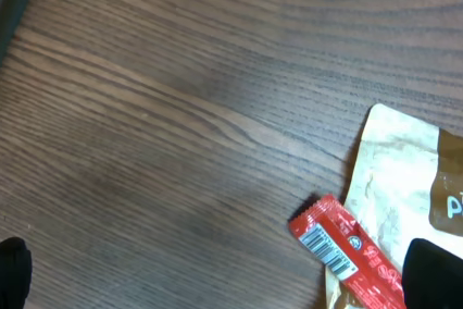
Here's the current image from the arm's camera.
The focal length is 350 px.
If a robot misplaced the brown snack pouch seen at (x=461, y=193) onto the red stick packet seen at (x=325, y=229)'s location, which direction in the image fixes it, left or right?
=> Right.
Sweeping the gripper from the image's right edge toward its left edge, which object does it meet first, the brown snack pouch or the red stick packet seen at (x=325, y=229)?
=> The brown snack pouch.
